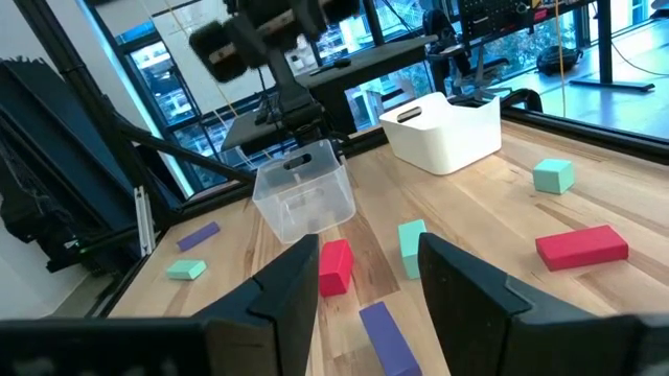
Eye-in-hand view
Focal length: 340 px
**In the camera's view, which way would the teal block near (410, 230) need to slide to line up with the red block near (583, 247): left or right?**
Right

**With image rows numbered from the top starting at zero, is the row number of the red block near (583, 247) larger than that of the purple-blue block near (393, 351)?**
No

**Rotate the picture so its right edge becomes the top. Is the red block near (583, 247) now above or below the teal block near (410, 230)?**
Above

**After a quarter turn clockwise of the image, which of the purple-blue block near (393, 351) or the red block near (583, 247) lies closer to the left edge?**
The purple-blue block

